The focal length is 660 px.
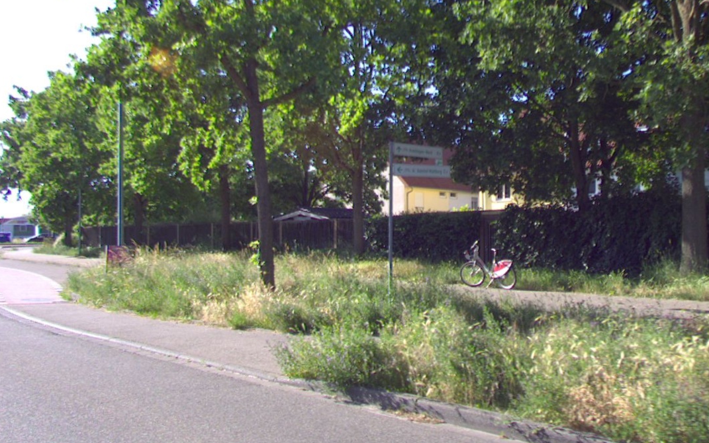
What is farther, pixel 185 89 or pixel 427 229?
pixel 427 229

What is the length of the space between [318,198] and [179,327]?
26690mm

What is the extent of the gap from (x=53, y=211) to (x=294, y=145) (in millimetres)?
35328

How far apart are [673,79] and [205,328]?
9030 millimetres

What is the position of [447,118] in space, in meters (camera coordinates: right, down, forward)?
(2.68, -2.88, 18.86)

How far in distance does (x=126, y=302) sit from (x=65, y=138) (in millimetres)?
30611

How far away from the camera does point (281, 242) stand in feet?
105

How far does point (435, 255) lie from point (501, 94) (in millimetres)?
8264

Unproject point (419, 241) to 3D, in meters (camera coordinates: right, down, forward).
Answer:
(2.47, 0.73, 24.67)

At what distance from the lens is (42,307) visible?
1699 cm

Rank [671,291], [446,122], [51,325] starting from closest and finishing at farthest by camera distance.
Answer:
[51,325] → [671,291] → [446,122]

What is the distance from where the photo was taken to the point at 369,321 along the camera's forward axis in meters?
9.64

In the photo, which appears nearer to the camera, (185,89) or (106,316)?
(106,316)

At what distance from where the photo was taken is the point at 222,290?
520 inches

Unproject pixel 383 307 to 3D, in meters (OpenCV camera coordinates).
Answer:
(0.45, 1.25, 9.91)

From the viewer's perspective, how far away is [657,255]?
17519 millimetres

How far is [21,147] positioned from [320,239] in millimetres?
22949

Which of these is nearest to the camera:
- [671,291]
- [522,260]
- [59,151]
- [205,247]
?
[671,291]

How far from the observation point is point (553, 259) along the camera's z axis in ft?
67.4

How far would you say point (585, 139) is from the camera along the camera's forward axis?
2117 cm

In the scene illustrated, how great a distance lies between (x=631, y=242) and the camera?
18.4 metres

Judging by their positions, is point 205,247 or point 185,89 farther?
point 205,247

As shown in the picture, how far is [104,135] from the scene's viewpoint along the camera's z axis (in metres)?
32.5
